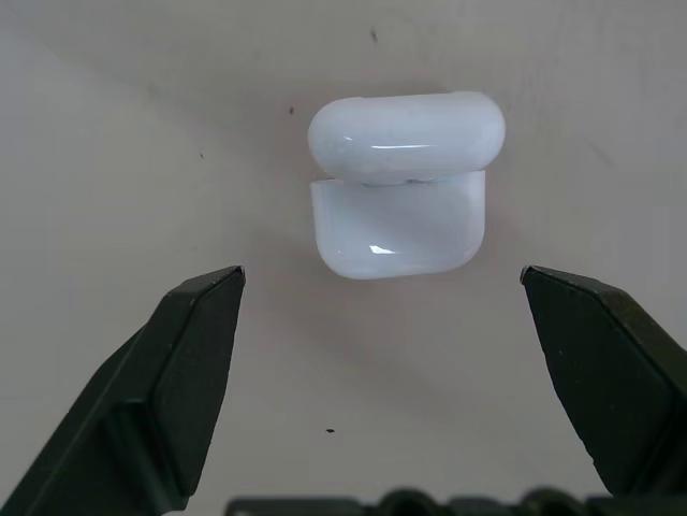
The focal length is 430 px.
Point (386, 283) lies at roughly 132 millimetres from the camera.
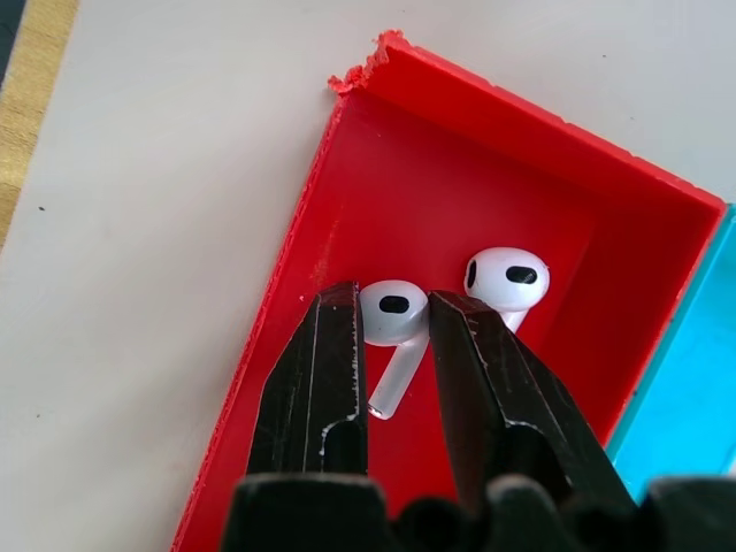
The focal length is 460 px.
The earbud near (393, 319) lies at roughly 95 millimetres from the camera.
